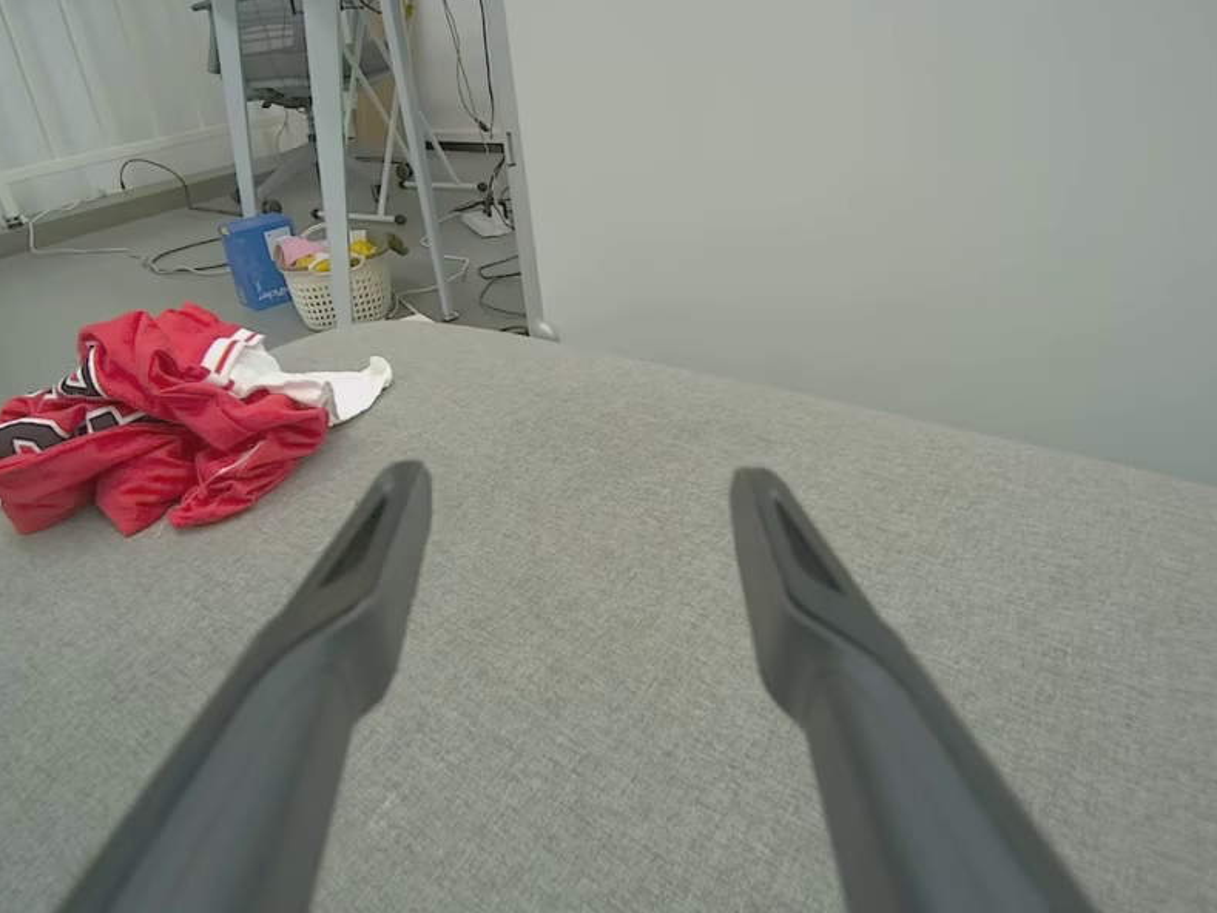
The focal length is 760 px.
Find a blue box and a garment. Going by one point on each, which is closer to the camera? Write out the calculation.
Blue box: at (250, 236), depth ≈ 170.7 cm
Garment: at (175, 429), depth ≈ 38.6 cm
Comparison: 38.6 < 170.7
Closer: garment
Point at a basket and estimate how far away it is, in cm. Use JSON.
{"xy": [374, 298], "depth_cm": 159.5}
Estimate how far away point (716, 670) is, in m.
0.256
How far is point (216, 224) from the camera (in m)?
2.573
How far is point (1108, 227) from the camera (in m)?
0.482
